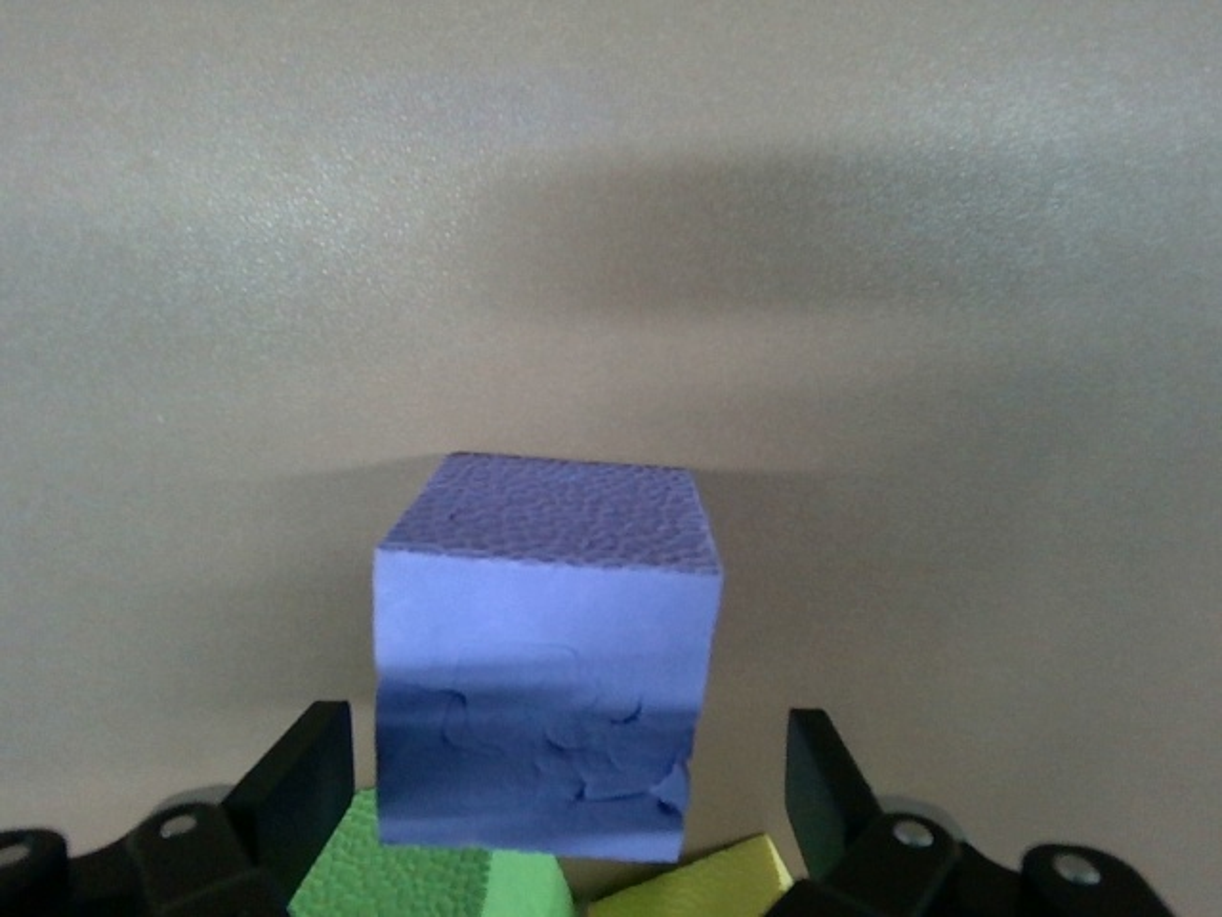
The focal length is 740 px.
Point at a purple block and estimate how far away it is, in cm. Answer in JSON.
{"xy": [548, 591], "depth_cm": 12.6}
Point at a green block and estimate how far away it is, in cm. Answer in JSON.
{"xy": [363, 877], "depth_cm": 18.2}
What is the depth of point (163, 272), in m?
0.164
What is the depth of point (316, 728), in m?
0.137
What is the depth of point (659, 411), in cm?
17.7
